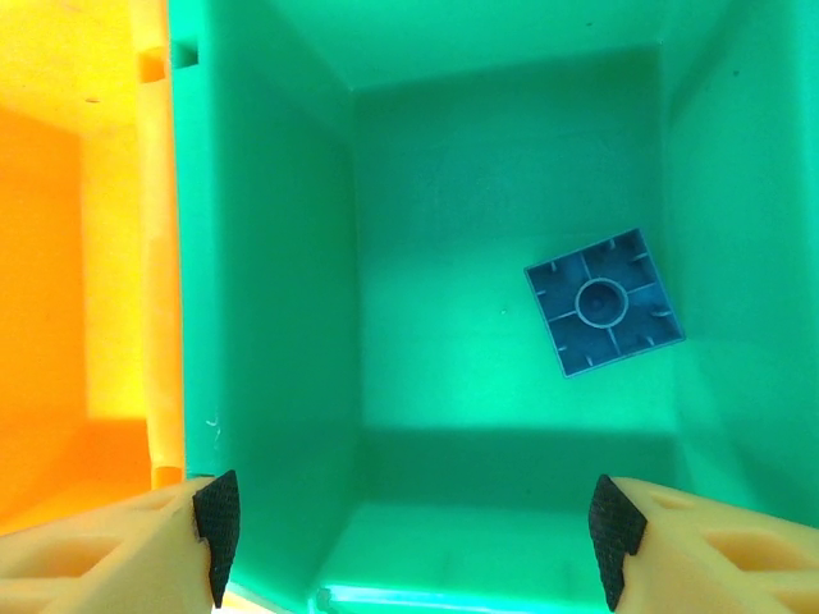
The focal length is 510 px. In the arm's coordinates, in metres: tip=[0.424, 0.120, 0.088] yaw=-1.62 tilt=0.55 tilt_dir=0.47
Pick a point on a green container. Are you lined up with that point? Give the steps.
Green container: at (385, 156)
Going straight down, the gripper lands at: (477, 425)
Offset right in the picture ≈ -0.030 m
Offset up in the picture ≈ 0.090 m
Picture right, in the arm's axes = (cos(yaw), sin(yaw)) = (cos(-1.62), sin(-1.62)) = (-0.049, -0.999)
Picture up, in the arm's axes = (-sin(yaw), cos(yaw)) = (0.999, -0.049)
Move = offset right × picture right + offset up × picture up = -0.030 × (-0.049, -0.999) + 0.090 × (0.999, -0.049) = (0.091, 0.026) m
Target = tip + move = (0.424, 0.120) + (0.091, 0.026) = (0.515, 0.146) m
Distance to move = √(0.091² + 0.026²) = 0.095 m
Lined up (within 0.02 m)? 0.095 ≥ 0.02, so no
